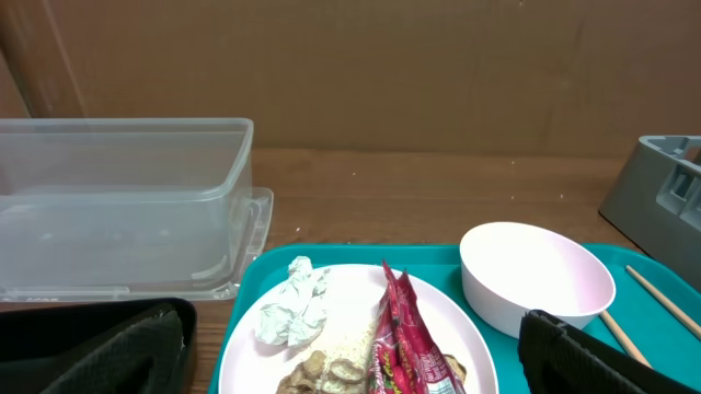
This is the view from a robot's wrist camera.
1. How far is the red wrapper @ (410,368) from the closed-fingertip point along each camera axis (x right, y up, z backward)? Report x, y, z in m, measured from the fingertips.
(0.038, -0.072, -0.125)
